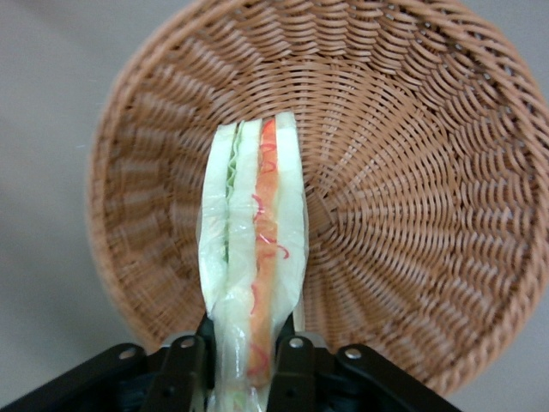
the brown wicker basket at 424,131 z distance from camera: 0.23 metres
